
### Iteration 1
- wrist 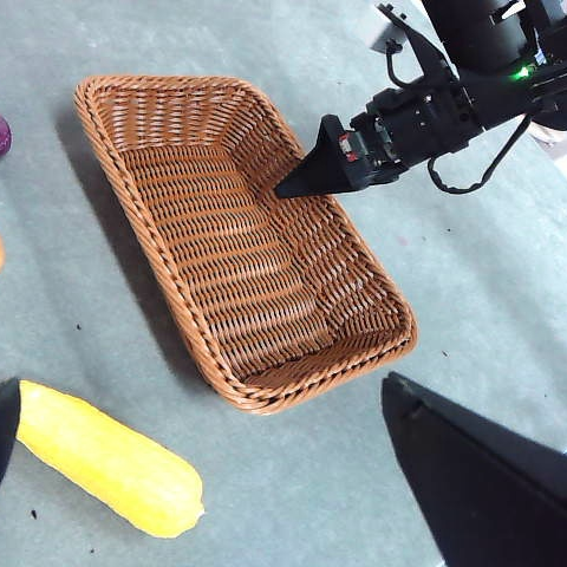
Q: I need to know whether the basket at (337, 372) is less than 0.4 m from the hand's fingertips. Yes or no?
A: Yes.
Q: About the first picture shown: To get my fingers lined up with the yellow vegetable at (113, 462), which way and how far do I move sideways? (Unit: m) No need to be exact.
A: Left: 0.05 m.

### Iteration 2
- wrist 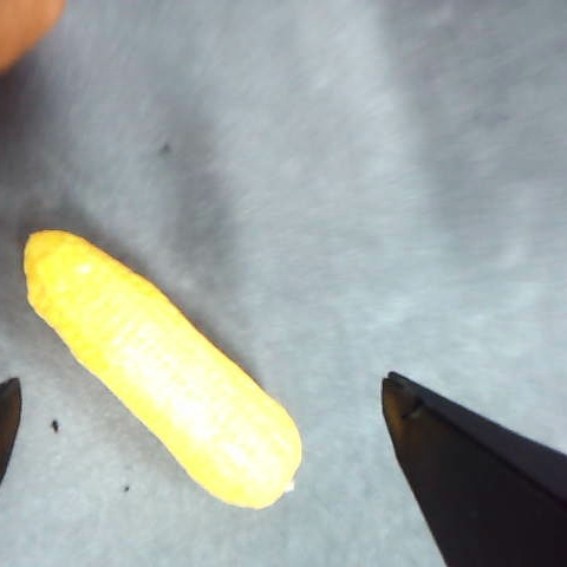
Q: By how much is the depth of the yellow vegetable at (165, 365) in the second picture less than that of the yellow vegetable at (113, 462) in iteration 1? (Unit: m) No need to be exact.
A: 0.11 m.
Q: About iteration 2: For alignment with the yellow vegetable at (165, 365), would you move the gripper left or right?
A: Left.
